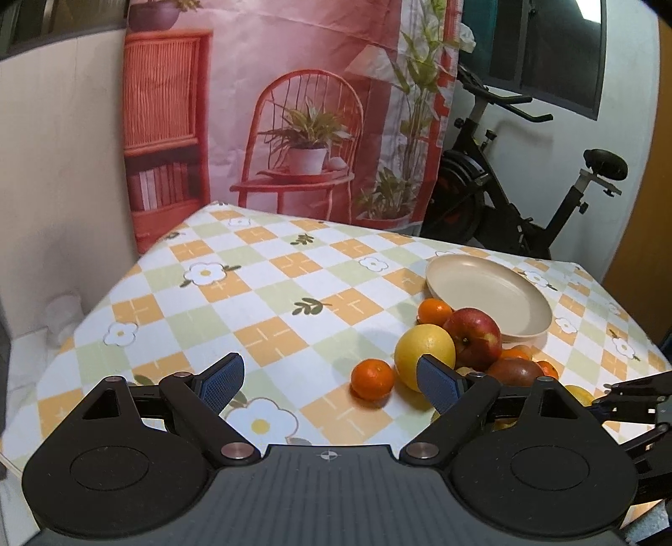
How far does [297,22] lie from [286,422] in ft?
3.011

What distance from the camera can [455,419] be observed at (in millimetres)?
71

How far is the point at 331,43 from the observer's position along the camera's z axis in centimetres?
72.7

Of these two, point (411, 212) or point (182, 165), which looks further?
point (411, 212)

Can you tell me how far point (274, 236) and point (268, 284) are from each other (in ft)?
0.467

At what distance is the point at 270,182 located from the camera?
883mm

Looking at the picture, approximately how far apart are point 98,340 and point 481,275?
529 mm

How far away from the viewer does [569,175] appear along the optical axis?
110.9 cm

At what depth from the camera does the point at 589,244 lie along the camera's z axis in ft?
3.709

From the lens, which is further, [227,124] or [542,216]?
[542,216]

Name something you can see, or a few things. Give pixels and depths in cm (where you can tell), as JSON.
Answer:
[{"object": "lemon", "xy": [422, 349]}, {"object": "pink printed backdrop", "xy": [293, 105], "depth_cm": 78.6}, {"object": "empty beige plate", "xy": [487, 289], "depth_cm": 43.2}, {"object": "exercise bike", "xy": [498, 192], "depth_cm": 122.4}, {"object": "mandarin", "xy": [372, 378], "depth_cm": 24.9}, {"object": "table", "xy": [261, 294], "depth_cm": 36.8}]

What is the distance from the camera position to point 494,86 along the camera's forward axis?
1.347 m

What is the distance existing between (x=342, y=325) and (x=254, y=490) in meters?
0.293

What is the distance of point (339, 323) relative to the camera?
0.342 meters

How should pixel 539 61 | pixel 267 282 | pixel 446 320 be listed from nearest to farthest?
1. pixel 446 320
2. pixel 267 282
3. pixel 539 61

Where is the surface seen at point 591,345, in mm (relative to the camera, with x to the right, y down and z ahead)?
(395, 92, 344)

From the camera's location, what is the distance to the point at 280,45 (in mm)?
654

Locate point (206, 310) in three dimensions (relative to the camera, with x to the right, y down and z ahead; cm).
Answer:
(-13.6, 2.9, 33.0)
